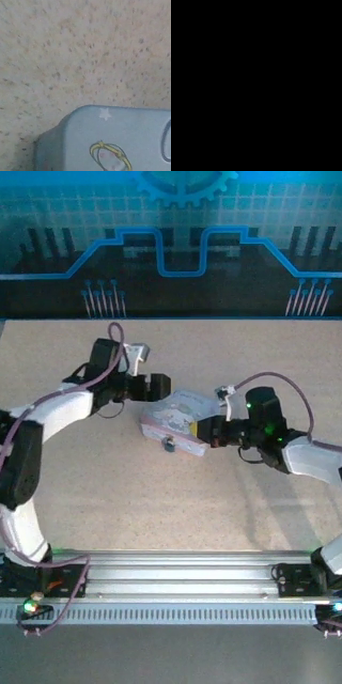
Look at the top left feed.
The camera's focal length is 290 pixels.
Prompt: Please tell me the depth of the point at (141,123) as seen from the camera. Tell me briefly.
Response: The point at (141,123) sits 13.8 centimeters from the camera.

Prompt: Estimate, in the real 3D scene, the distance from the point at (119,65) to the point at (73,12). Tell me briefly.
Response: The point at (73,12) lies at a distance from the point at (119,65) of about 5.6 centimeters.

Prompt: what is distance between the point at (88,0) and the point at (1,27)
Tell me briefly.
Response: The straight-line distance between the point at (88,0) and the point at (1,27) is 7.4 centimeters.

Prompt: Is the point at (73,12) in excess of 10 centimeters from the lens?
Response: Yes

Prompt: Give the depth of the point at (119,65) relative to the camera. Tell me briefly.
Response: The range from the camera to the point at (119,65) is 23.3 centimeters.

